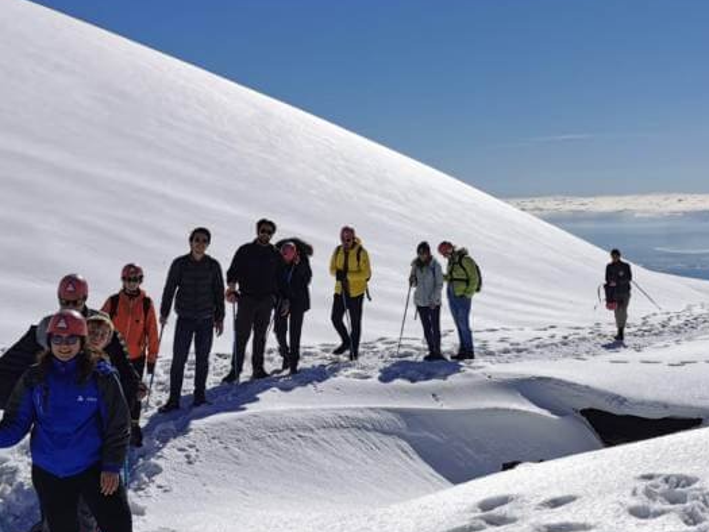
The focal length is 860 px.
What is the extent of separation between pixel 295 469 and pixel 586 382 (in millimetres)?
4826

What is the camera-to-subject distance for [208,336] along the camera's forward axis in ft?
34.1

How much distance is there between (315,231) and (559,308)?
7670mm

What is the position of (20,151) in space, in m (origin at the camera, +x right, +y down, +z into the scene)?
(-8.73, -3.04, 23.58)

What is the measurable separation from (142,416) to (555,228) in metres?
31.5

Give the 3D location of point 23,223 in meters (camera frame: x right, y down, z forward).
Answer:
(-7.11, -0.95, 19.49)

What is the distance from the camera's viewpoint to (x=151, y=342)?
31.8ft

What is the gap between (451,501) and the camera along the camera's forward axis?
21.7 feet

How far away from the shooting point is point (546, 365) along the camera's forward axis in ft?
45.1

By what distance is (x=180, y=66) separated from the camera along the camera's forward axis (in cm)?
4032

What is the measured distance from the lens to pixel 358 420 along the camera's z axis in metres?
10.1

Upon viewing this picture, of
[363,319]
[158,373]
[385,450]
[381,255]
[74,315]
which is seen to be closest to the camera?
[74,315]

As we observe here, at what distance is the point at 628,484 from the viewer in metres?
6.02

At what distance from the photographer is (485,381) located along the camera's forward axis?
11802 mm

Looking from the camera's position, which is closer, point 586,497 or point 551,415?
point 586,497

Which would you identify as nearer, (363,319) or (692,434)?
(692,434)

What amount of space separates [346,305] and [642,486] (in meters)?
7.74

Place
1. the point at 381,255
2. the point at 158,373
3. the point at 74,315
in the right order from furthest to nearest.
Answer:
the point at 381,255 > the point at 158,373 > the point at 74,315

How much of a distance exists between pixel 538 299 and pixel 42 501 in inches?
843

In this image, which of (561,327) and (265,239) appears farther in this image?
(561,327)

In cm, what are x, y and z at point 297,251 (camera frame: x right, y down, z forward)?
(-76, -20, 1215)

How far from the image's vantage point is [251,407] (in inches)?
399

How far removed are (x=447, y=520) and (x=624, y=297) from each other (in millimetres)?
13275
